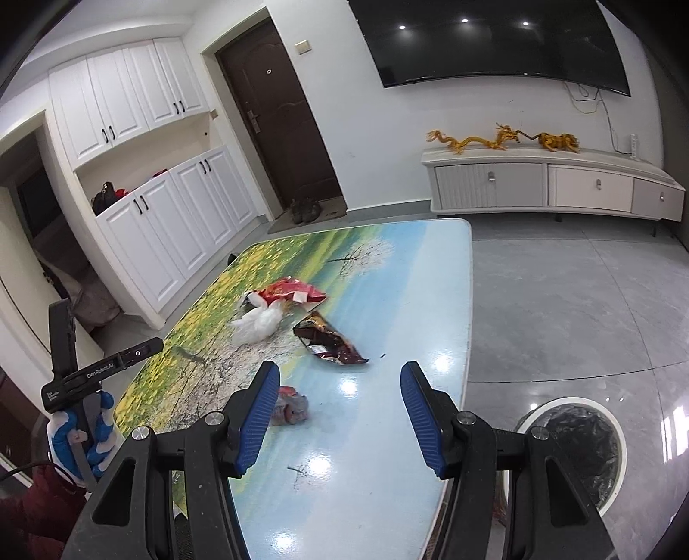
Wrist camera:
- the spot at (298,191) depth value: 2.5 m.
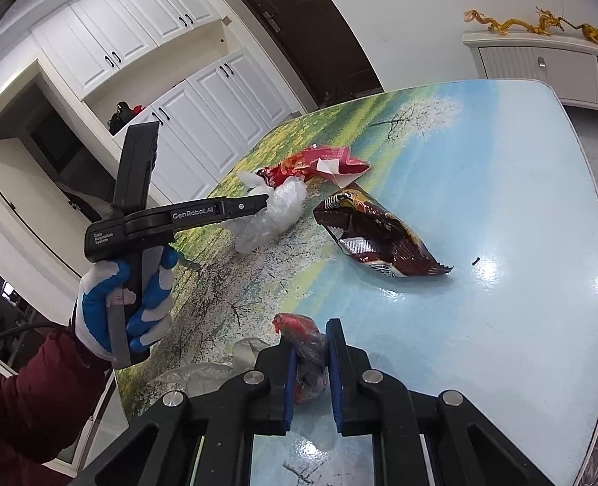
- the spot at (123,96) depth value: 1.5 m.
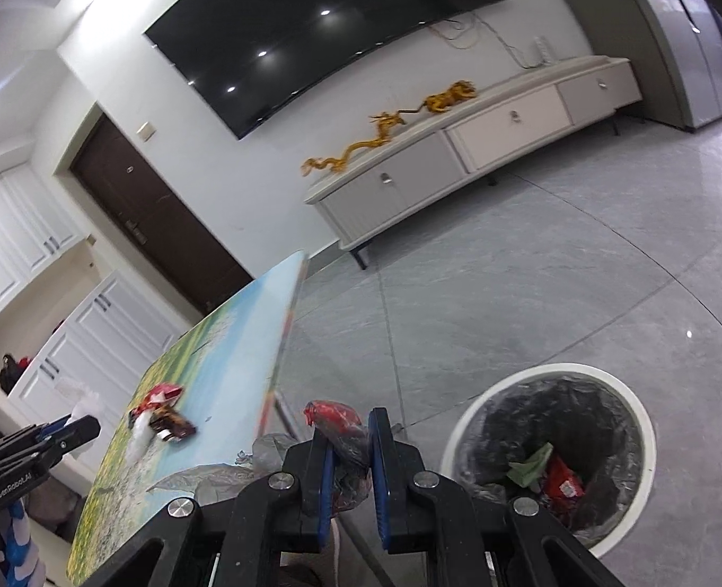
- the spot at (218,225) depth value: 1.6 m.
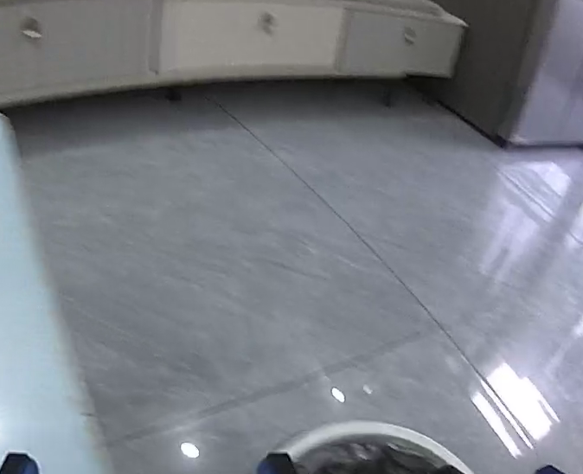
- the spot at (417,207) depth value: 1.4 m.
